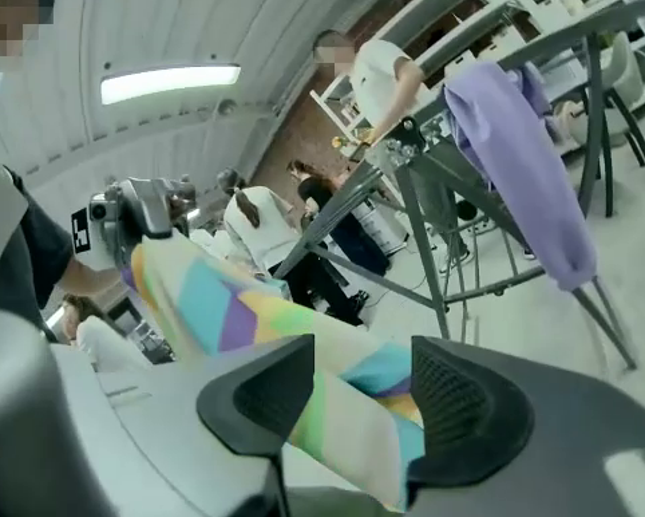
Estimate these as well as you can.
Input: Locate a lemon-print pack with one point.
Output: not in frame
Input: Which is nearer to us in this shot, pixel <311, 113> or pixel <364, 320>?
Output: pixel <364, 320>
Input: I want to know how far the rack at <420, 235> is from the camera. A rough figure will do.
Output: 0.32 m
